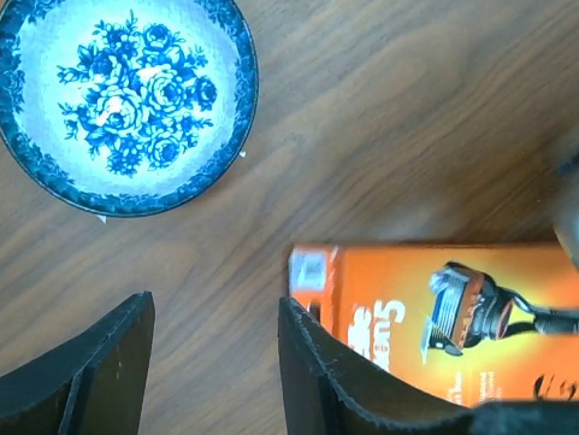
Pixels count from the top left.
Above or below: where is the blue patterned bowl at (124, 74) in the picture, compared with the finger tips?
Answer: In the picture, the blue patterned bowl at (124, 74) is above the finger tips.
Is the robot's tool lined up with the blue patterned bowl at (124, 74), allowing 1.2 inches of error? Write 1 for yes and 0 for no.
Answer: 0
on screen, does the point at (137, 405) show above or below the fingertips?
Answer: The point at (137, 405) appears below the fingertips in the image.
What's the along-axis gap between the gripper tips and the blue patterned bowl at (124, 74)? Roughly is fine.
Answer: Close to 14 centimetres.
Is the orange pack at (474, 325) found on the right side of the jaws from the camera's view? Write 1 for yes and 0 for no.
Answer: 1
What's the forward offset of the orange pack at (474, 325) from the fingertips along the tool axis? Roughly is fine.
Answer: 5 centimetres along the approach axis.
